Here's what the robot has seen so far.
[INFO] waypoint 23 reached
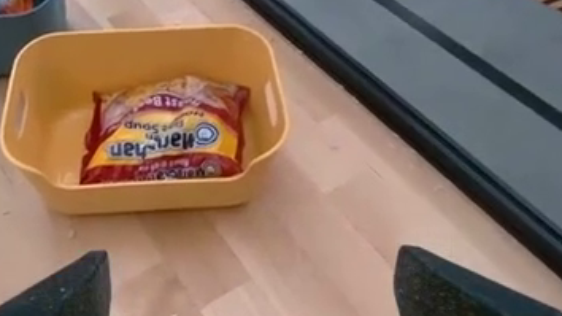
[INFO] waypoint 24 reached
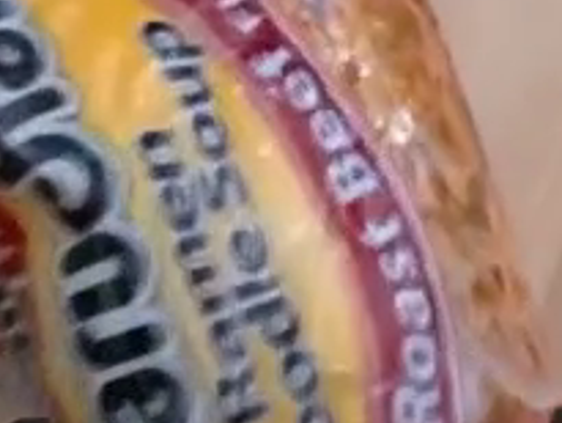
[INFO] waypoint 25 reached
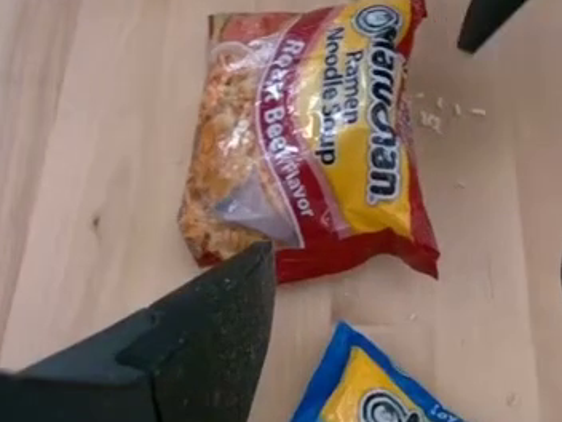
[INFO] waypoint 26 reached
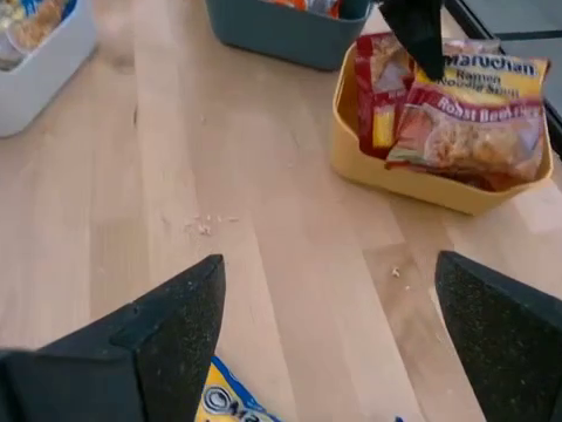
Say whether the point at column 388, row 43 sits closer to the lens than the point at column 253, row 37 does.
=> yes
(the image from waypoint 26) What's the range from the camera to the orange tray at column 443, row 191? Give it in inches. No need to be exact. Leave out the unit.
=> 14
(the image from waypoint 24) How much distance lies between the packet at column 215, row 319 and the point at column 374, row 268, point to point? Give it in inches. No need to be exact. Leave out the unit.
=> 1
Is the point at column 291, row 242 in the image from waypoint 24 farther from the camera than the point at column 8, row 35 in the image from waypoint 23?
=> no
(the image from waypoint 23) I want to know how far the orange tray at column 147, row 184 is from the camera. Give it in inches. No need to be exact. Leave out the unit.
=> 14
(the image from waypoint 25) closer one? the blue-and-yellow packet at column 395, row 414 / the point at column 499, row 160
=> blue-and-yellow packet at column 395, row 414
